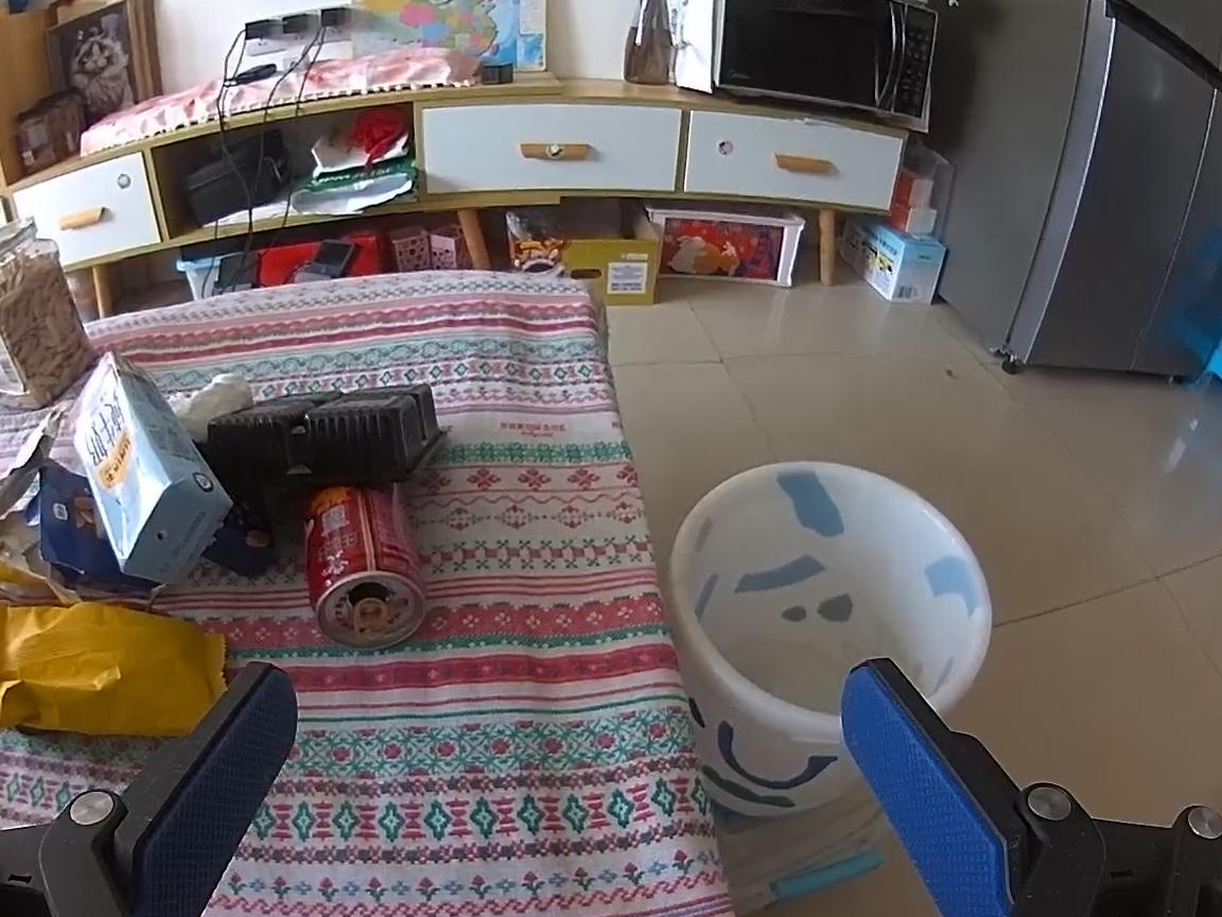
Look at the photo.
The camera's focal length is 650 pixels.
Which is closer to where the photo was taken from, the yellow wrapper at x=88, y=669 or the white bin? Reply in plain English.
Between the yellow wrapper at x=88, y=669 and the white bin, the one that comes first in depth is the yellow wrapper.
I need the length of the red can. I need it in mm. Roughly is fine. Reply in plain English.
Judging from the image, the red can is about 70 mm long.
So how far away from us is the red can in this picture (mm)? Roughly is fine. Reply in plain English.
The range from the camera to the red can is 250 mm.
